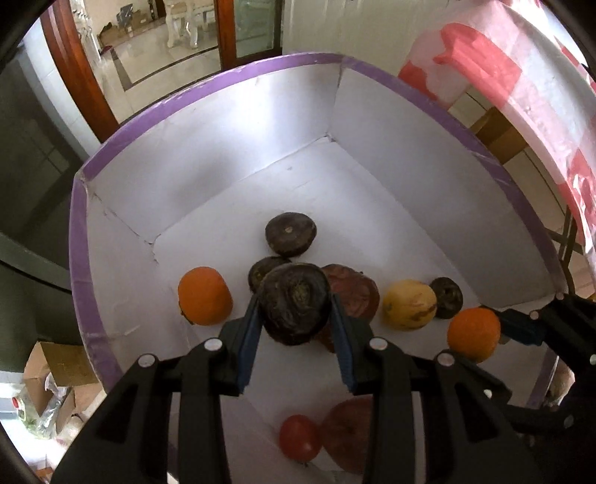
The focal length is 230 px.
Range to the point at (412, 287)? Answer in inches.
Roughly 6.2 in from the viewpoint.
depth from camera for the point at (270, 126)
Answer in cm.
19.5 cm.
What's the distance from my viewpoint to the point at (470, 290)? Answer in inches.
Close to 7.6 in.
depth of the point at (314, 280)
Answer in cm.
Roughly 11.3 cm from the viewpoint.
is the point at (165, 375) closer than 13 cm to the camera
yes
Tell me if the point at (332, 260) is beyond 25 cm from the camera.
no
